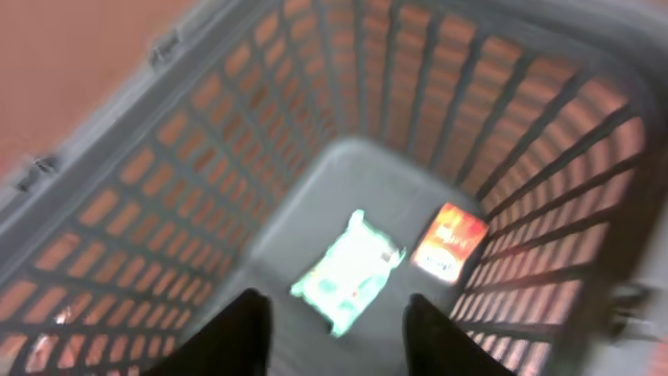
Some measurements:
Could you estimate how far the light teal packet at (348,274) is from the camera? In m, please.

That's 0.378 m.

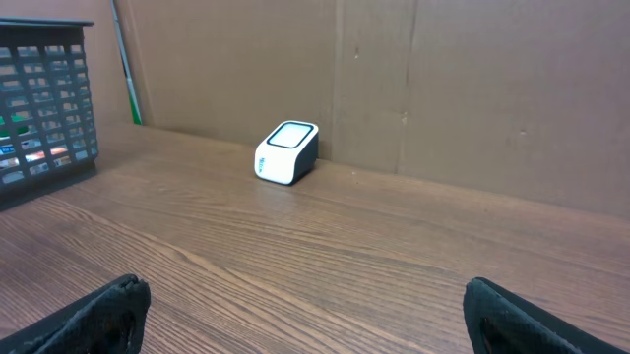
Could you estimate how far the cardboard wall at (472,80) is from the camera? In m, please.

That's 0.528 m.

